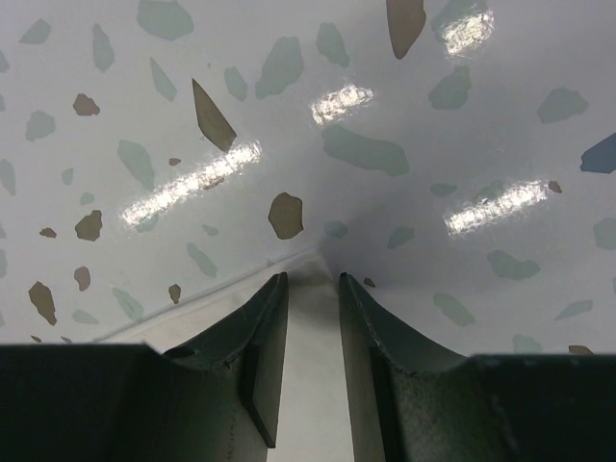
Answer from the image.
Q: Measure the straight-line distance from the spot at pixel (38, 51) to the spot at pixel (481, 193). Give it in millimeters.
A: 172mm
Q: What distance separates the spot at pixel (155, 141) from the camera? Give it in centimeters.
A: 14.6cm
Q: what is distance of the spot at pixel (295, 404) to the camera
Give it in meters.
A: 0.185m
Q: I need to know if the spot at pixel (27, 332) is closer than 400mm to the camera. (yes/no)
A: yes
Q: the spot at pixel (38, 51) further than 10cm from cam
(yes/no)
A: yes
